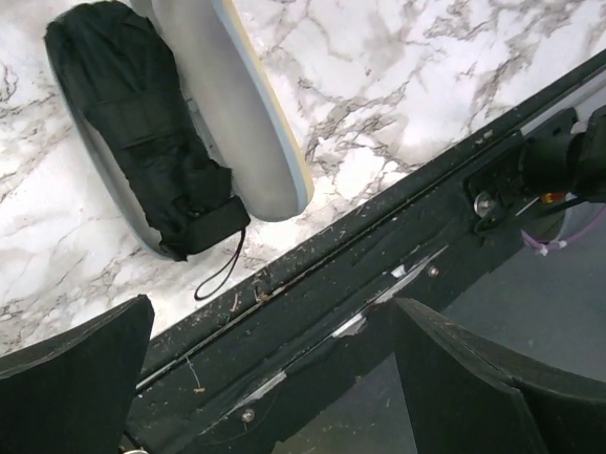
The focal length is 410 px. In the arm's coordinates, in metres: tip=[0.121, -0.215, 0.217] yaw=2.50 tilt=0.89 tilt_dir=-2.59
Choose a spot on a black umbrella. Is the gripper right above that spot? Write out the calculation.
Black umbrella: pixel (114, 67)
Where the gripper would land: (179, 263)
Offset right in the picture: about -0.047 m
Offset up in the picture: about 0.128 m
Picture right, in the arm's axes = (cos(yaw), sin(yaw)) = (cos(2.50), sin(2.50)) = (-0.801, 0.598)
Picture up, in the arm's axes = (-sin(yaw), cos(yaw)) = (-0.598, -0.801)
Move = offset right * picture right + offset up * picture up = -0.047 * (-0.801, 0.598) + 0.128 * (-0.598, -0.801) = (-0.039, -0.131) m
New position = tip + move = (0.121, -0.215) + (-0.039, -0.131) = (0.082, -0.346) m
Distance to move = sqrt((-0.039)^2 + (-0.131)^2) = 0.137 m
Lined up (within 0.02 m)? 0.137 >= 0.02, so no
